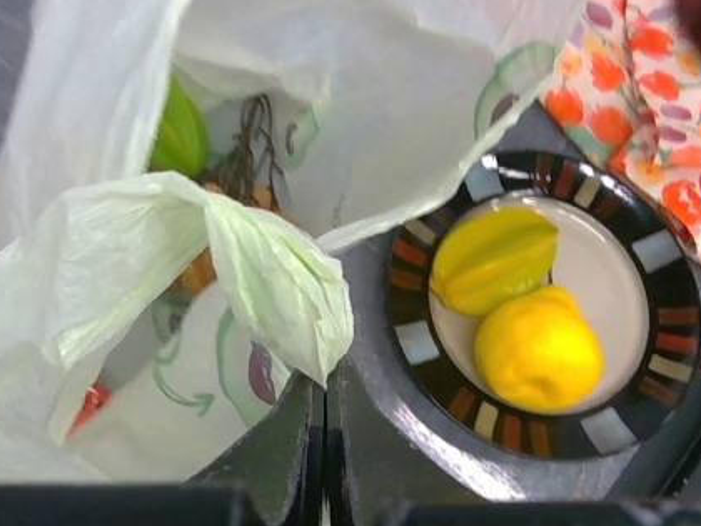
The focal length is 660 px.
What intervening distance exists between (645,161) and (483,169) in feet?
0.416

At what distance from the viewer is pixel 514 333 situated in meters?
0.392

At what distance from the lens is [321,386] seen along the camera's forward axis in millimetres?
125

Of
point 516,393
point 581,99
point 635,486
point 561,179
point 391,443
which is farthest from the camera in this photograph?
point 581,99

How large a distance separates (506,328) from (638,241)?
0.496 feet

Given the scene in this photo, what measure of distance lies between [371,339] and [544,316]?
11.6cm

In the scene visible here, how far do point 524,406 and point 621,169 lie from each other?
20.6 cm

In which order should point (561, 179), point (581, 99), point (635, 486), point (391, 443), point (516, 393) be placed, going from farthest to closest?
point (581, 99)
point (561, 179)
point (635, 486)
point (516, 393)
point (391, 443)

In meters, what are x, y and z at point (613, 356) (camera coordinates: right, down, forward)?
(0.181, 0.064, 0.450)

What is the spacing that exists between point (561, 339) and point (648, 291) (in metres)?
0.121

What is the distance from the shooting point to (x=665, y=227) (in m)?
0.476

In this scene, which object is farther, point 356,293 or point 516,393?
point 356,293

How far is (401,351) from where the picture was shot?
1.446 feet

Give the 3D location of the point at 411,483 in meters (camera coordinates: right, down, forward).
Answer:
(0.008, 0.028, 0.081)

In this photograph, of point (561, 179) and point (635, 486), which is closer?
point (635, 486)

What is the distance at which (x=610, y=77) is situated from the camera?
0.535 meters

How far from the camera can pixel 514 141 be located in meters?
0.519

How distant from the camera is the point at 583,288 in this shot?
467 mm

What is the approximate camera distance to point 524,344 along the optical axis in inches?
15.23

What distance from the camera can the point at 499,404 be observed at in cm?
42.3

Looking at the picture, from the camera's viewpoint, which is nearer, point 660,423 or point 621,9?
point 660,423

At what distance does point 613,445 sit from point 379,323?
16.9 centimetres

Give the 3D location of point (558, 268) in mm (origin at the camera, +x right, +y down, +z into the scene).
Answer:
(149, 4, 472)
